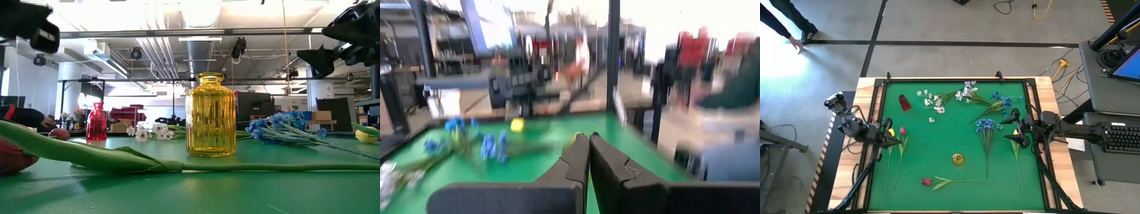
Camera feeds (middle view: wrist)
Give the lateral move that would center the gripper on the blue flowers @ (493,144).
Probably 0.212 m left.

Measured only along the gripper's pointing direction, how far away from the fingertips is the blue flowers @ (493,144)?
0.331 m ahead.

